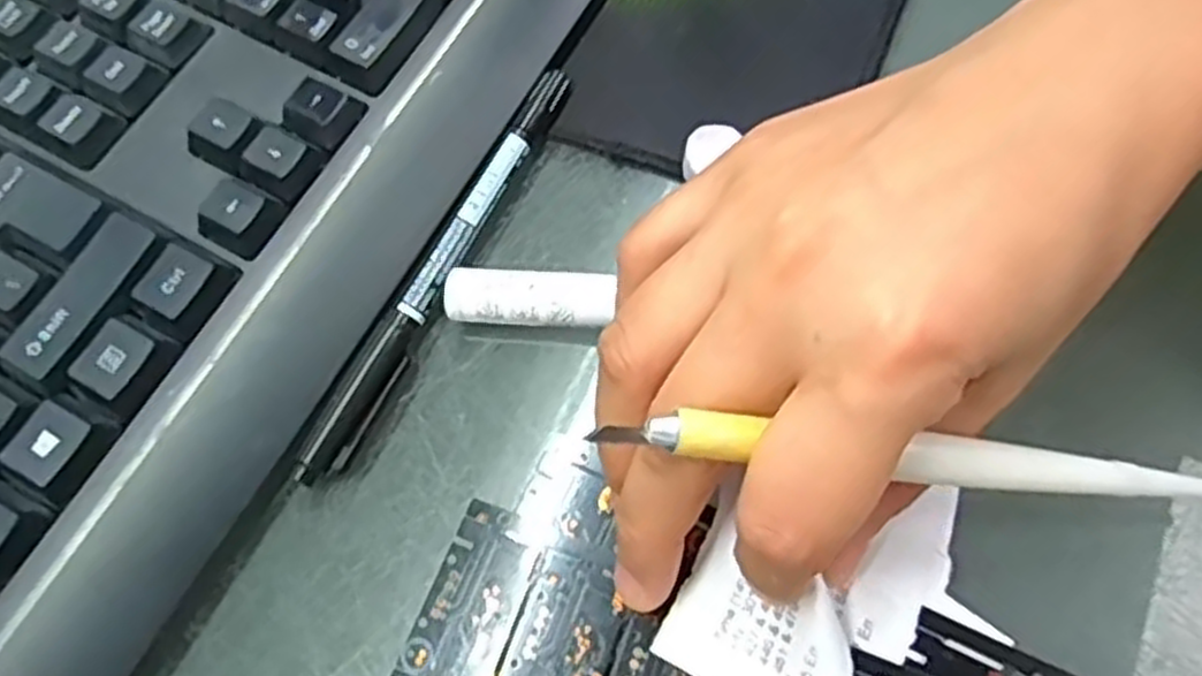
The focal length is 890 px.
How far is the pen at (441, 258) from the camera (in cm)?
25.9
